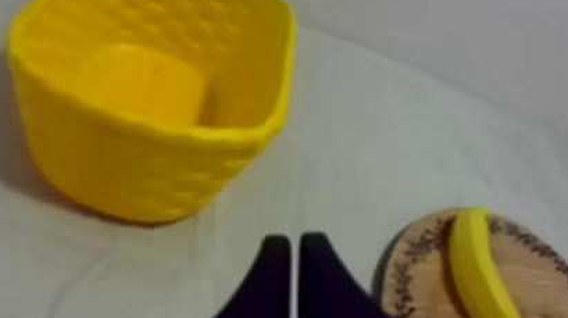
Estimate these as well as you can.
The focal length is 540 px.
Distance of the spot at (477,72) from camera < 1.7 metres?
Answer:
Yes
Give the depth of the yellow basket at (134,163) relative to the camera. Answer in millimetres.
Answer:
331 millimetres
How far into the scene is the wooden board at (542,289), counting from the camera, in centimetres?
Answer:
51.9 centimetres
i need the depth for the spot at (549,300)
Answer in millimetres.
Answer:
512 millimetres
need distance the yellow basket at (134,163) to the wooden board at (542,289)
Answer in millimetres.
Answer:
440 millimetres
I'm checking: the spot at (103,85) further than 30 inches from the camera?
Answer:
No
